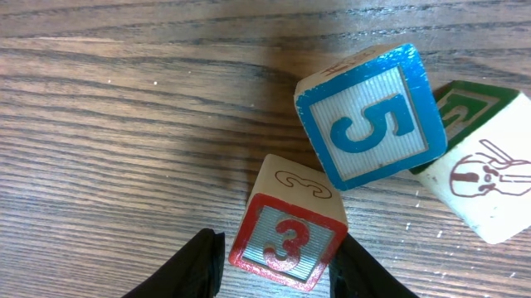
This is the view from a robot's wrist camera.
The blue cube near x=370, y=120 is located 0.06 m from the end effector's fingertips.
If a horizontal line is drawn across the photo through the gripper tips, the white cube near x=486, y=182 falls above it.
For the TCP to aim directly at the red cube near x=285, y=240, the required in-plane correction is 0.01 m to the right and 0.01 m up.
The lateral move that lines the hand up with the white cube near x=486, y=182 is 0.06 m to the right.
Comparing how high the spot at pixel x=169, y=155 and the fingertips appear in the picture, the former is higher.
